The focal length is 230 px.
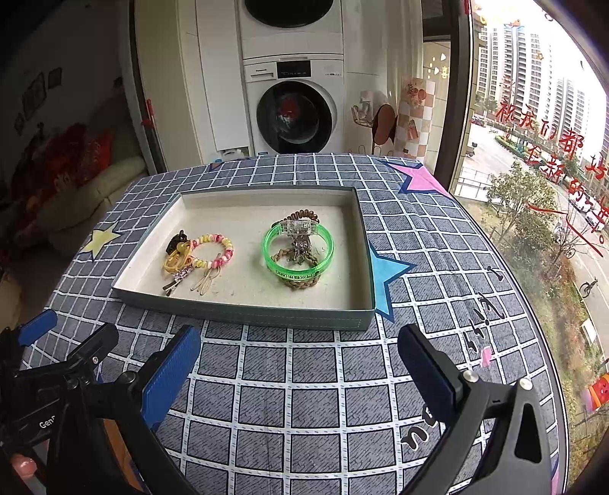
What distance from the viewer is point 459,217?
330mm

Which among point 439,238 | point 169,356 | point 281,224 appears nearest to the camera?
point 169,356

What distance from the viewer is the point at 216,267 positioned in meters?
0.27

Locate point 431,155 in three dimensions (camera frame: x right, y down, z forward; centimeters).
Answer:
(75.9, -59.6, 107.9)

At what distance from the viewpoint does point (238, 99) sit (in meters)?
1.17

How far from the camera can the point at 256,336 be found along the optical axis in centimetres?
21.0

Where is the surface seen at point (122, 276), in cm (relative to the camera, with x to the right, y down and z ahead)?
(-21.8, 2.1, 23.2)

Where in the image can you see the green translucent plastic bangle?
[298, 249]

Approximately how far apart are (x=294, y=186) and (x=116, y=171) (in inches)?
45.86

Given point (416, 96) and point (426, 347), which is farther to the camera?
point (416, 96)

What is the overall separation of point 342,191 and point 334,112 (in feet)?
3.98

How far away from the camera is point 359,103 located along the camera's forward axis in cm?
116.1

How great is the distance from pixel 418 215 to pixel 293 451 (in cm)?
34.7

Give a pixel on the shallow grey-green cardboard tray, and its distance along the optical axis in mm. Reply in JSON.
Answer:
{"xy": [244, 310], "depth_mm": 195}

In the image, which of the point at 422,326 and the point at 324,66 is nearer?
the point at 422,326

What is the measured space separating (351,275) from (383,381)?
0.389ft

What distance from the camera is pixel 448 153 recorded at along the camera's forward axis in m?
0.95

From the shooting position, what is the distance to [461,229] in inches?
12.03

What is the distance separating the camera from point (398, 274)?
25.1 cm
